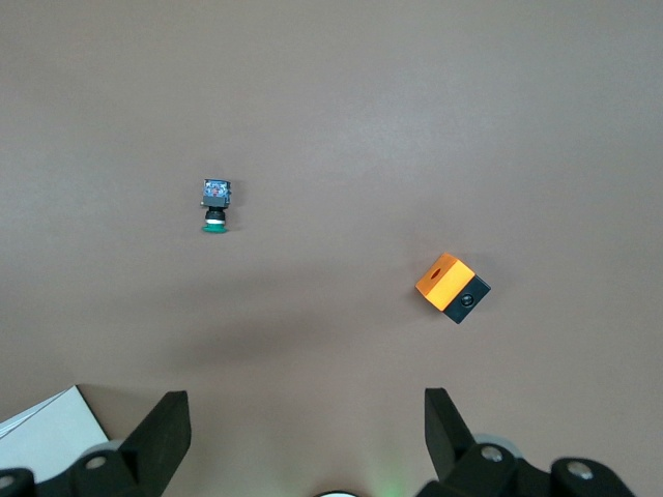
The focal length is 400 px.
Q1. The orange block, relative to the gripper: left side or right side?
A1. For the orange block, it's right.

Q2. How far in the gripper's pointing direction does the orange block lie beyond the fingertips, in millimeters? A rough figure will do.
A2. 401 mm or so.

